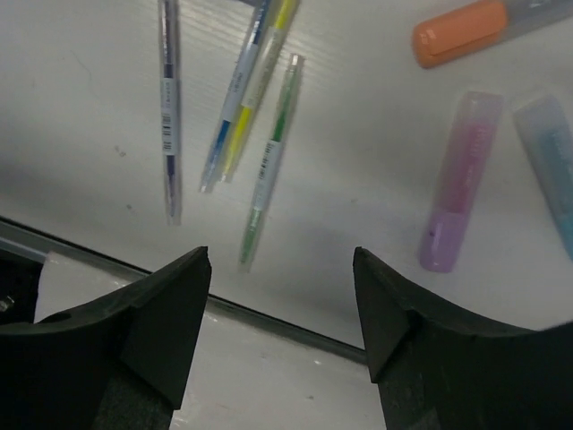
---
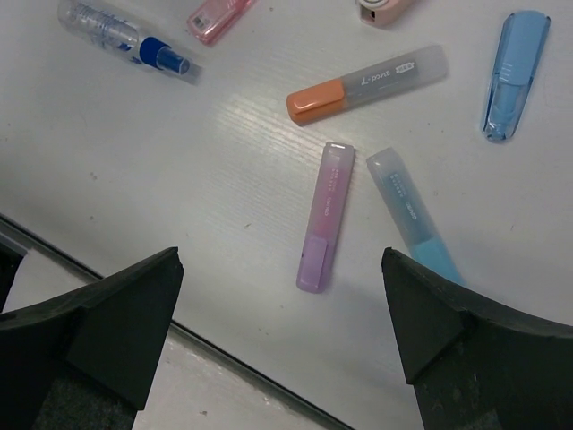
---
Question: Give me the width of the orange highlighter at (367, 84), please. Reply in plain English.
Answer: Maybe 25 mm.

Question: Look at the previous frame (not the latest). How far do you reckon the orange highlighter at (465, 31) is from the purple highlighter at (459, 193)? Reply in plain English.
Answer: Close to 92 mm.

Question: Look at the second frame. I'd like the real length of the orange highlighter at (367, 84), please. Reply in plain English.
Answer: I'd put the orange highlighter at (367, 84) at 120 mm.

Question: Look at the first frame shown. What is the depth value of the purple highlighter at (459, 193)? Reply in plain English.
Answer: Maybe 219 mm.

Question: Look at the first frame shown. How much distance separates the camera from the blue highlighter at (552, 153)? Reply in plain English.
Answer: About 207 mm.

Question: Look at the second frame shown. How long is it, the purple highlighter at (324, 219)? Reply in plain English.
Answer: It's 116 mm long.

